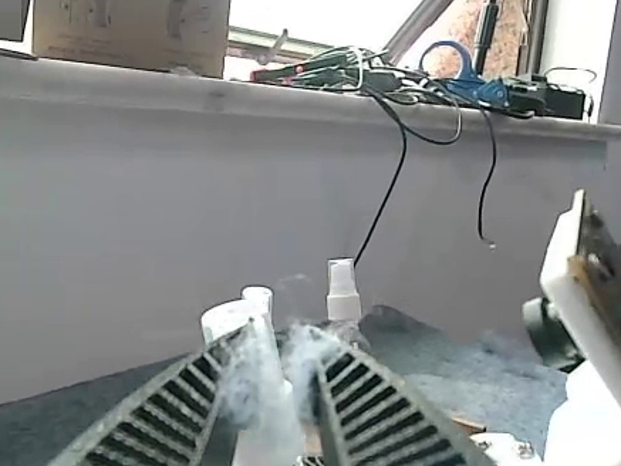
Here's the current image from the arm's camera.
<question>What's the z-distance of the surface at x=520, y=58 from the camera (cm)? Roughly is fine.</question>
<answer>approximately 135 cm</answer>
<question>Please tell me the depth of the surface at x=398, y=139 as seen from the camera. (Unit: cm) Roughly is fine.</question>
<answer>approximately 82 cm</answer>
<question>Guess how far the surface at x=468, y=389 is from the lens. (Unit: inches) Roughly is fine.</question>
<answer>approximately 26 in</answer>
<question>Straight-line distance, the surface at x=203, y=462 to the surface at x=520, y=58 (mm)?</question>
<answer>approximately 1390 mm</answer>
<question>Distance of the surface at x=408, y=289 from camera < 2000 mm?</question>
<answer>yes</answer>
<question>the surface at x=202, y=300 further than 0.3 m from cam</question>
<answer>yes</answer>
